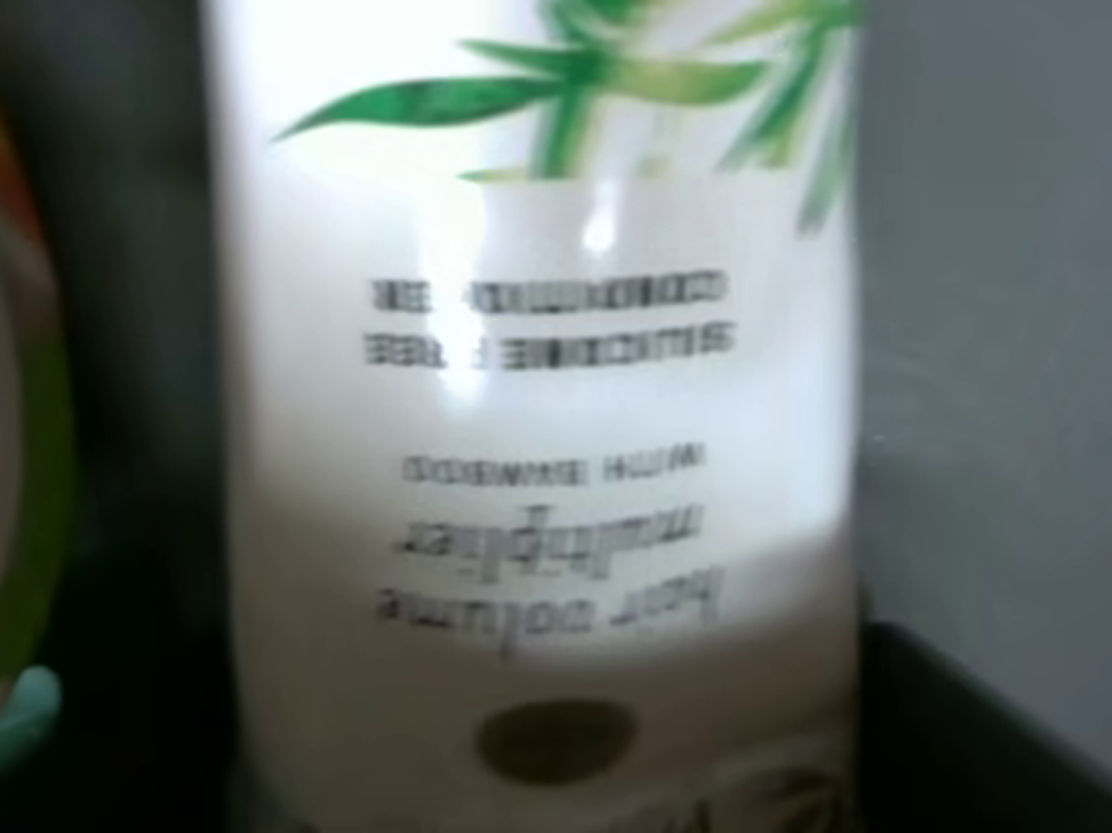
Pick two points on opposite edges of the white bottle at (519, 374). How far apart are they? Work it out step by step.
Physical span ≈ 5.8 cm
Edges: (229, 374), (851, 374)
Apparent span = 851 - 229 = 622 px
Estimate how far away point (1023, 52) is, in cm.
10.1
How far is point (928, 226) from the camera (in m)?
0.103
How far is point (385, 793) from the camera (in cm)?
7.3
